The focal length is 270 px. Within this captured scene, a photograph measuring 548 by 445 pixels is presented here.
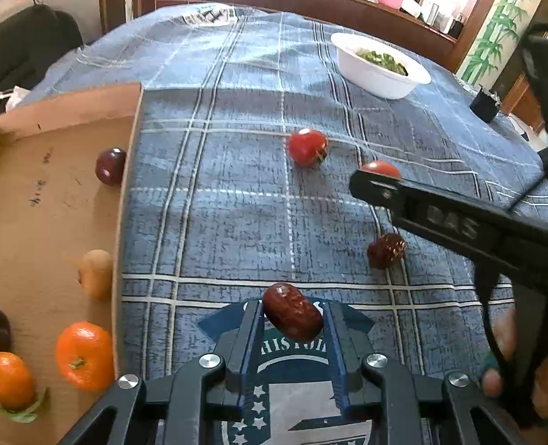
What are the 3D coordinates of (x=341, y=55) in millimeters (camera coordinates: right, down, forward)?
(85, -223, 307)

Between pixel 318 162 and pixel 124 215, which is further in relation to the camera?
pixel 318 162

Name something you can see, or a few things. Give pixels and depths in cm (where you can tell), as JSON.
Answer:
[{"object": "dark plum", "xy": [110, 165], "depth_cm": 17.4}, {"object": "cardboard tray", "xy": [39, 231]}, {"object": "dark red date", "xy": [291, 309], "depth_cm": 11.6}]

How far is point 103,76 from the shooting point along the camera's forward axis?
276 mm

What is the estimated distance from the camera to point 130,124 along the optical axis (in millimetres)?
224

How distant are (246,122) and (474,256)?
224 millimetres

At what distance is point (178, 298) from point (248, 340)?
7.6cm

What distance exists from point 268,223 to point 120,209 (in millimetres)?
98

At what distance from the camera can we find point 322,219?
0.648ft

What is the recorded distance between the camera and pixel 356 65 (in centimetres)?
29.4

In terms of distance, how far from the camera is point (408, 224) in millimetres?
97

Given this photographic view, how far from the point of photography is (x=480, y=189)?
249 millimetres

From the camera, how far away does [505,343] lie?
87mm

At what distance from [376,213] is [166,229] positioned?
0.158 meters

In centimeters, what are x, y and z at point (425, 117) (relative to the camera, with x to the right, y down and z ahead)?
(21.6, -15.6, 33.2)

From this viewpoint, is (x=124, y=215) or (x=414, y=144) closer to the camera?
(x=124, y=215)

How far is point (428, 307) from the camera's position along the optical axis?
0.168 meters

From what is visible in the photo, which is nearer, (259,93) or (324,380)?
(324,380)
